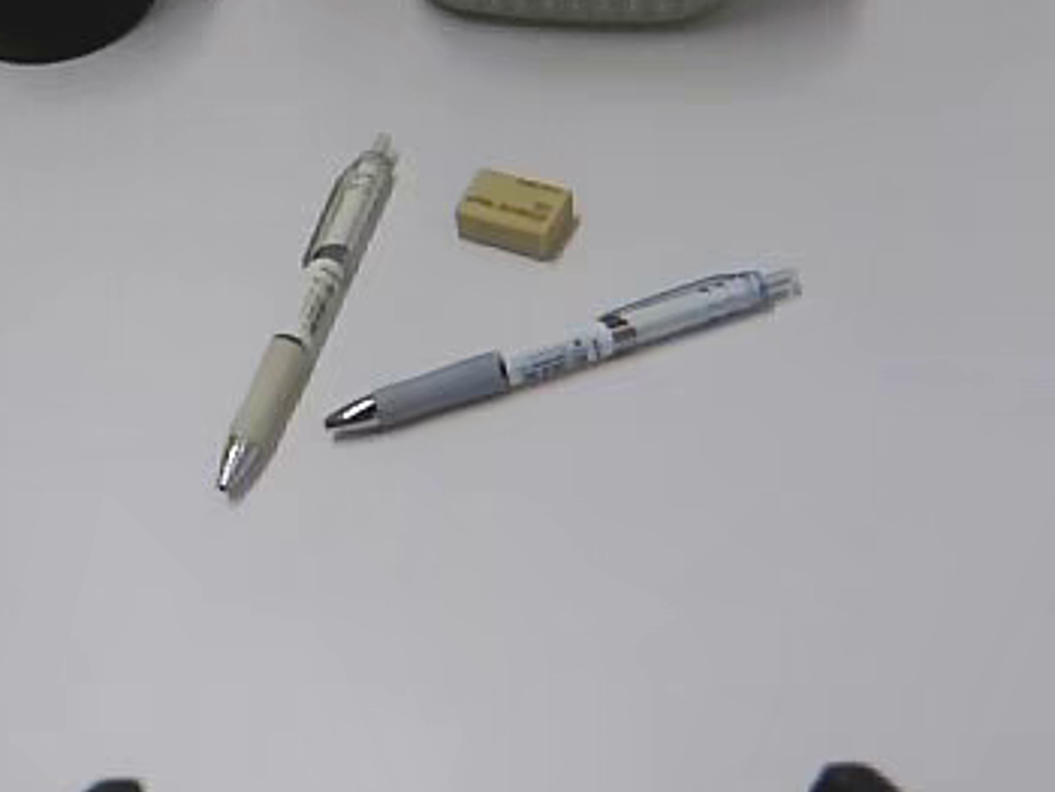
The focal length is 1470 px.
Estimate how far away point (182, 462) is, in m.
0.421
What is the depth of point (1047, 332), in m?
0.418
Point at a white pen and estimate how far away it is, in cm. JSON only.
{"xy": [360, 191], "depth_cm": 46.5}
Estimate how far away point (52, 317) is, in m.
0.457
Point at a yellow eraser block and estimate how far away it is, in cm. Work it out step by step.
Location: (507, 212)
Edge pixels: (461, 199), (572, 229)
Size in pixels = sqrt((572 - 461)^2 + (229 - 199)^2) = 115 px
Actual size: about 3.5 cm
Distance = focal length * actual size / size in pixels = 1470 * 3.5 / 115 = 44.7 cm
